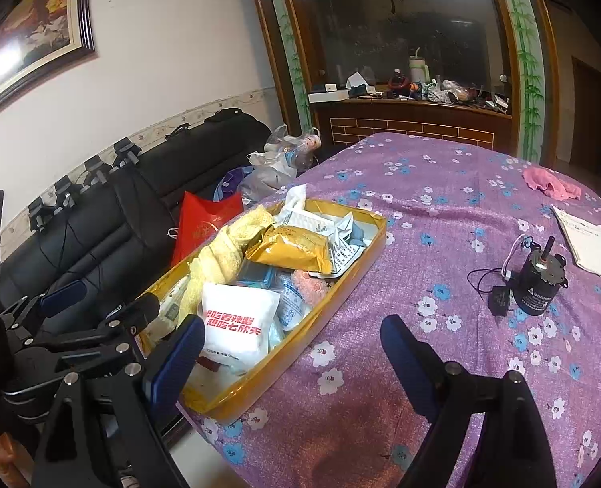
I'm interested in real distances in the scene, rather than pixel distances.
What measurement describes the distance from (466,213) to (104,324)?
447 mm

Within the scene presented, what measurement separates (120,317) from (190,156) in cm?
122.6

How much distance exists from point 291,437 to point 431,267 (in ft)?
0.808

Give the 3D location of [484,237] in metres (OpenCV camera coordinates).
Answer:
(0.278, -0.012, 0.296)

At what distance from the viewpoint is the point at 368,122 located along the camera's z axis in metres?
1.251

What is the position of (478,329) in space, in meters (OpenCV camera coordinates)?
(0.184, 0.086, 0.192)

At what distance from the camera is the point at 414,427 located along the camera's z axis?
137mm

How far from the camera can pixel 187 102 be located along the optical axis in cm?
121.9

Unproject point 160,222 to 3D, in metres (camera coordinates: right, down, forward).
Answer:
(-0.635, -0.100, 0.982)

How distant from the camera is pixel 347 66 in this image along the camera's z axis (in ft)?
4.135

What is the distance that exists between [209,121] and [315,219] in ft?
4.348

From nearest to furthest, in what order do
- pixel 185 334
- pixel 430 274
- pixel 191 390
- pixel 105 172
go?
pixel 185 334
pixel 191 390
pixel 430 274
pixel 105 172

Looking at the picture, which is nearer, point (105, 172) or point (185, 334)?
point (185, 334)

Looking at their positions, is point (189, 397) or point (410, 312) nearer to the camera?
point (189, 397)

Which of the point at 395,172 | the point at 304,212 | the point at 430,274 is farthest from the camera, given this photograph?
the point at 395,172

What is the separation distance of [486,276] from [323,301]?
0.219 metres

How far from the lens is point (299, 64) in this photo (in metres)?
1.305

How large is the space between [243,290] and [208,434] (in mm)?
145

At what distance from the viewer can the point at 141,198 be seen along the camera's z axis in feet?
3.069

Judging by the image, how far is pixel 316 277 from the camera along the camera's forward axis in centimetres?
23.9

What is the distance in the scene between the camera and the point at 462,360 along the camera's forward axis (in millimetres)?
174

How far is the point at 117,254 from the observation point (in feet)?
2.758

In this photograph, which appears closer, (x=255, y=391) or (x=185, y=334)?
(x=185, y=334)
